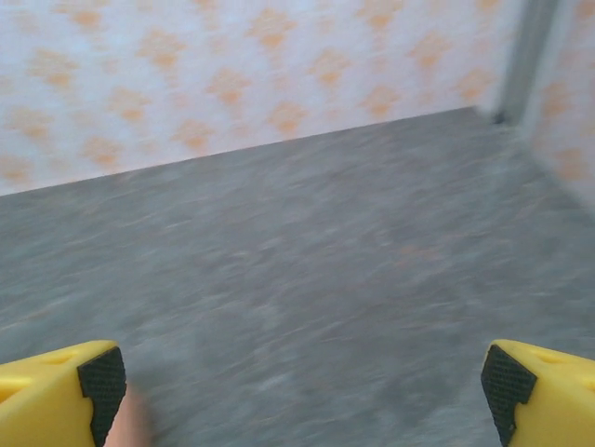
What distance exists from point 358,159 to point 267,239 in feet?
0.597

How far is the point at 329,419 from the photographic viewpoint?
0.271 m

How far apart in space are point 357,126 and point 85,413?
544 mm

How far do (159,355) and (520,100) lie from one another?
58.5 centimetres

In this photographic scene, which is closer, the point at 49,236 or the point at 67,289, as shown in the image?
the point at 67,289

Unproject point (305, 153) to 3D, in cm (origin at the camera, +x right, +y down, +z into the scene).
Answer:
(0.6, -9.9, 53.4)

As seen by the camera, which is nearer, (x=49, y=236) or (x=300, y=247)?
(x=300, y=247)

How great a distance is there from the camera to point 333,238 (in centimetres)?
40.4

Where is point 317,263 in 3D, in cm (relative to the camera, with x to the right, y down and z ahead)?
(1.7, 4.5, 38.1)

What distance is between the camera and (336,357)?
0.305m

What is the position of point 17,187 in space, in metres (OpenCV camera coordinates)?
(-0.448, -0.052, 0.568)

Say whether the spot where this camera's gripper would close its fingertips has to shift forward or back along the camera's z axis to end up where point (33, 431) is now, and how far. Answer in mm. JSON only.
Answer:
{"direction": "back", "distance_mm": 29}

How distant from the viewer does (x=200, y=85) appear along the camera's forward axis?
501 mm

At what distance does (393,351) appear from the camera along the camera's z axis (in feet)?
0.990

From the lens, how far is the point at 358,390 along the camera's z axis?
0.283 metres

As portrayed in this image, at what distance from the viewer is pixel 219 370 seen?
0.310 m

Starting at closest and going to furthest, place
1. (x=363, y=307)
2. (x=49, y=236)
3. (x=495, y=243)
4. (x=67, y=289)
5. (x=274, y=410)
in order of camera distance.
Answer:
(x=274, y=410) < (x=363, y=307) < (x=495, y=243) < (x=67, y=289) < (x=49, y=236)

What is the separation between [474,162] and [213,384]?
1.315 ft

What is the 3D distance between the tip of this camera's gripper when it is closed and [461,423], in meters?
0.228

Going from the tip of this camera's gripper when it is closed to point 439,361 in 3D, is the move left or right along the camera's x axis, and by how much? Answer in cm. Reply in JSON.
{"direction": "right", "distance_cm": 11.1}

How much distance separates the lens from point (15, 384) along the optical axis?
7.0 centimetres

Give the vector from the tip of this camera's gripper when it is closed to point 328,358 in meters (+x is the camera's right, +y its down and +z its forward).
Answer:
(0.023, 0.081, 0.212)

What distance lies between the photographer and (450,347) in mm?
298

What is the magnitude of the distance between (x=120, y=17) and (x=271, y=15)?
182mm

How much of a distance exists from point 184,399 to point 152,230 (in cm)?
22.7

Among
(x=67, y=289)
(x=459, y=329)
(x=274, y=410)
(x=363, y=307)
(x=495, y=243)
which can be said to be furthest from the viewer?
(x=67, y=289)

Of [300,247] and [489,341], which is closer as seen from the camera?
[489,341]
